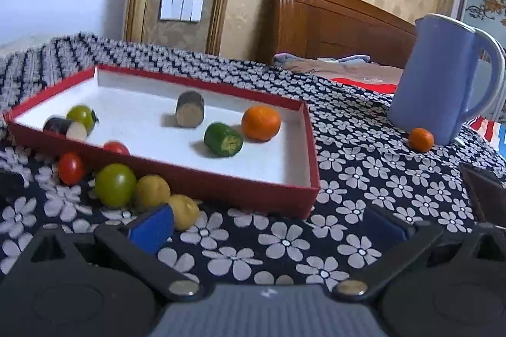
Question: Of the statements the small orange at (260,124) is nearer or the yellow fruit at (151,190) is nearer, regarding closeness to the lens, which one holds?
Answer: the yellow fruit is nearer

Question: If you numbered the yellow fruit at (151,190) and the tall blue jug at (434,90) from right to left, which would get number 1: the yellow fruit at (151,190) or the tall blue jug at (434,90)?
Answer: the tall blue jug

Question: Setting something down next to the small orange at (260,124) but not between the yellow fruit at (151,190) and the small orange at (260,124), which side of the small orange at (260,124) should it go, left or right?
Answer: right

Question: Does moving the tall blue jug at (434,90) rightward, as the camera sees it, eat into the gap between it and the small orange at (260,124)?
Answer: no

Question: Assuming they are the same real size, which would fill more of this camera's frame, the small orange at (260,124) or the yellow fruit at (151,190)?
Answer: the yellow fruit

